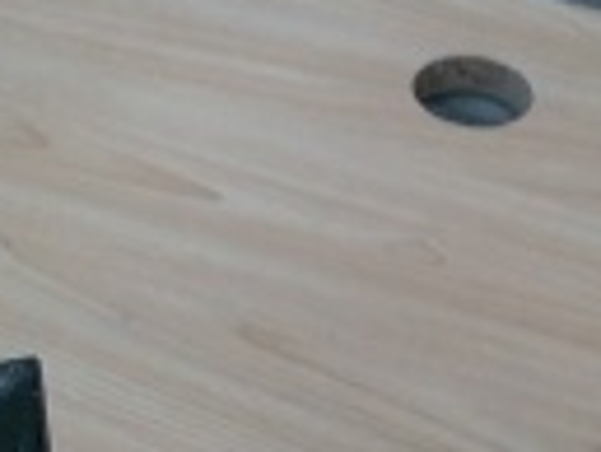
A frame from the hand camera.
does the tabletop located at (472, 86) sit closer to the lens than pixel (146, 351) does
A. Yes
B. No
B.
